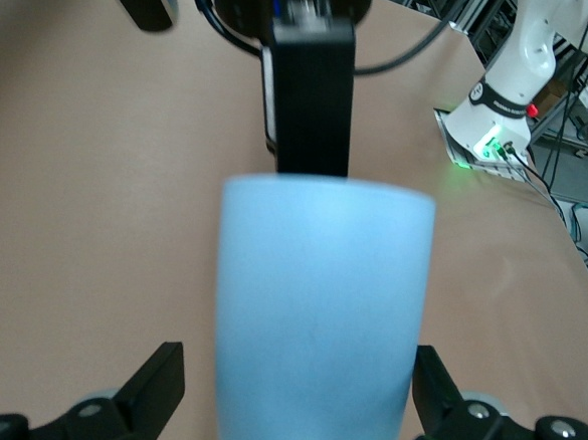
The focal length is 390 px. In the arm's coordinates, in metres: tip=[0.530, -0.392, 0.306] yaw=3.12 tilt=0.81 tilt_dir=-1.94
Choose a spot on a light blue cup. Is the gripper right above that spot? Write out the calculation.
Light blue cup: at (325, 255)
Where the gripper would land: (300, 352)
Error right in the image ≈ -0.011 m (measured in the arm's xy plane; from this camera angle, the point appears right of the landing spot)
Error up in the image ≈ 0.008 m
Image right, in the arm's axes = (cos(yaw), sin(yaw)) = (cos(3.12), sin(3.12)) = (-1.000, 0.022)
Image up, in the arm's axes = (-sin(yaw), cos(yaw)) = (-0.022, -1.000)
Move = error right · image right + error up · image up = -0.011 · (-1.000, 0.022) + 0.008 · (-0.022, -1.000) = (0.011, -0.008) m
New position = tip + move = (0.530, -0.392) + (0.011, -0.008) = (0.541, -0.400) m
Distance to move = √(0.011² + (-0.008)²) = 0.014 m
Lined up (within 0.02 m)? 0.014 < 0.02, so yes
